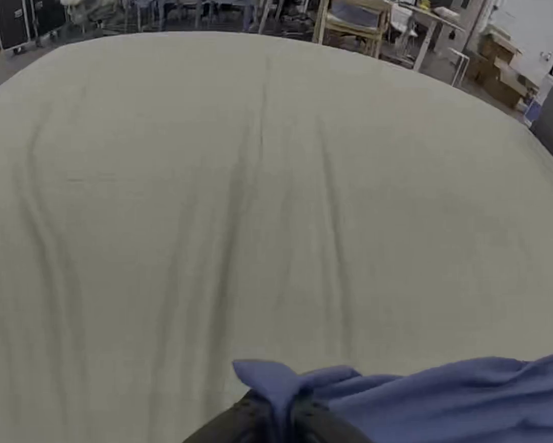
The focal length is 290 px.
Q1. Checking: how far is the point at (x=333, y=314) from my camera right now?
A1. It's 0.237 metres away.

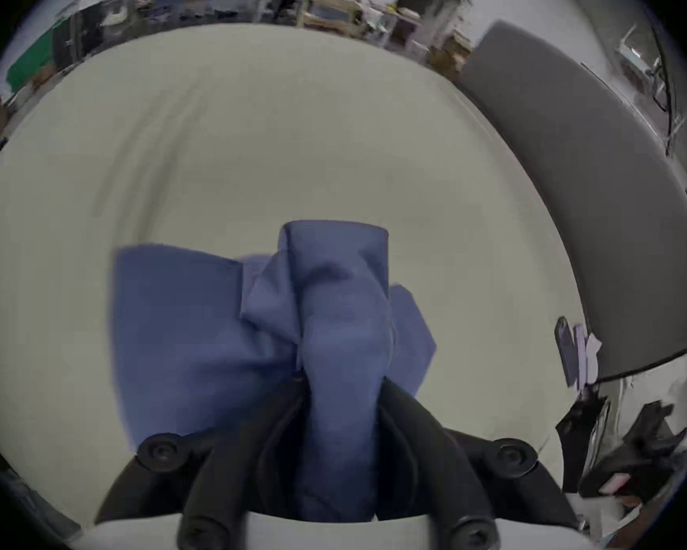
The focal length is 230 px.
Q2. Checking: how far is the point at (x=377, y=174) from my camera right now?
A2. It's 0.240 metres away.

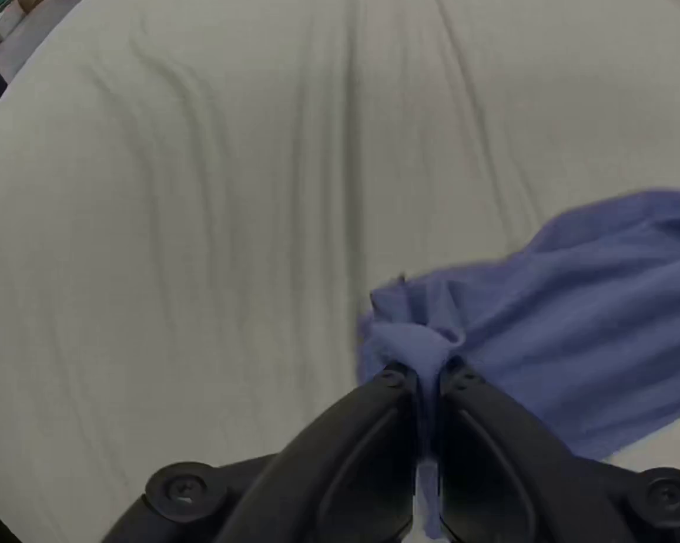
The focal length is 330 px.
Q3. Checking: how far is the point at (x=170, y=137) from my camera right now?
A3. It's 0.280 metres away.

